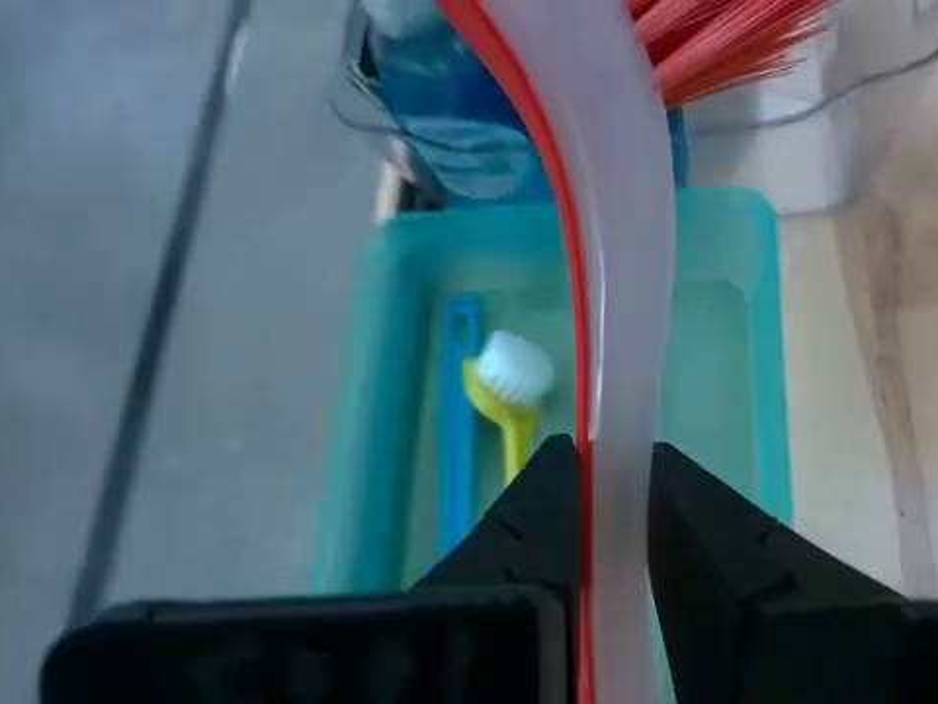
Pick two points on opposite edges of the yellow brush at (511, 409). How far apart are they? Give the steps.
Physical span ≈ 3.6 cm
Opposite edges: (468, 395), (537, 418)
Span in pixels = √((537 − 468)² + (418 − 395)²) = 73 px
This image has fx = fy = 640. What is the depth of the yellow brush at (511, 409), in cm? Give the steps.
Depth = focal length × physical span / span in pixels = 640 × 3.6 / 73 = 31.6 cm
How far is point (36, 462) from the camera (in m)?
0.423
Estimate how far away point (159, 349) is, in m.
0.430
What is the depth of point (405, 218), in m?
0.338
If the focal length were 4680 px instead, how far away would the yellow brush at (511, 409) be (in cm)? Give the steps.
Depth = focal length × physical span / span in pixels = 4680 × 3.6 / 73 = 230.8 cm
